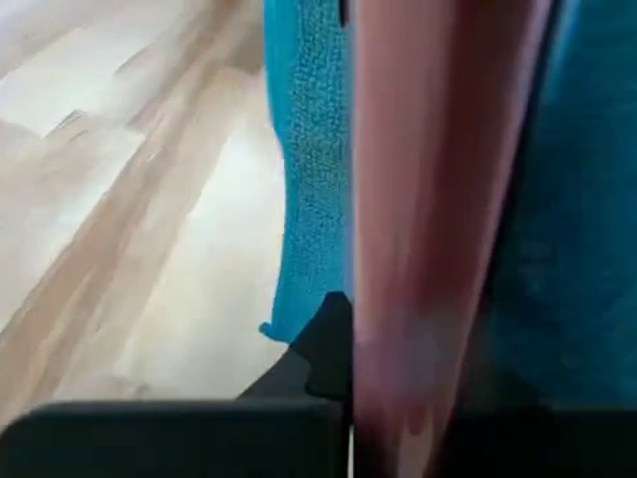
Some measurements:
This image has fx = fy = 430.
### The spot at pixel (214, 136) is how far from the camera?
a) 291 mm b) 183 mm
a

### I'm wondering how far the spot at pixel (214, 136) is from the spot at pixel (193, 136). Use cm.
1.4 cm

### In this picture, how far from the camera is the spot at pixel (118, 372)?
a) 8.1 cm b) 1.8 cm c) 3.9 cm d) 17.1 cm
d

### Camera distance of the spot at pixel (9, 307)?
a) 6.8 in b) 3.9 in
a

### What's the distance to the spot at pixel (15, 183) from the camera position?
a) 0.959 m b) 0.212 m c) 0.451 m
b

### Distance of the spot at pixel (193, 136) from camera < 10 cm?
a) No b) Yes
a

